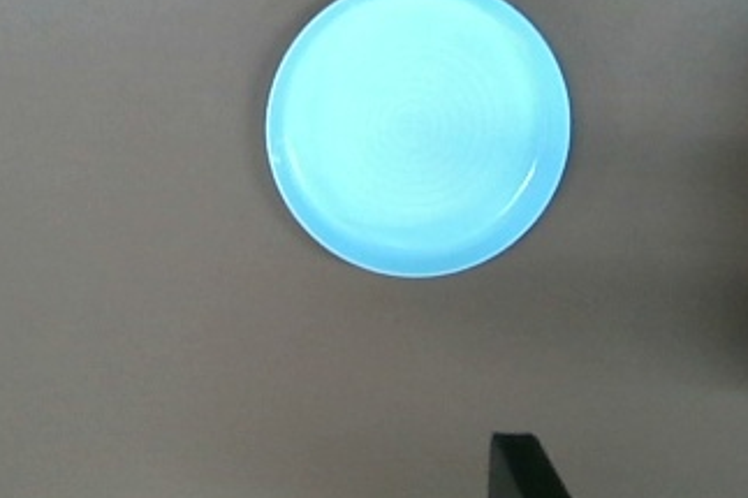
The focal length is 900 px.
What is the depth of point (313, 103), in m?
0.56
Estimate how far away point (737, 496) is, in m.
0.59
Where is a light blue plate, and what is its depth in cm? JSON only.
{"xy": [420, 112], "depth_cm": 56.3}
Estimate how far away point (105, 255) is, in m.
0.59
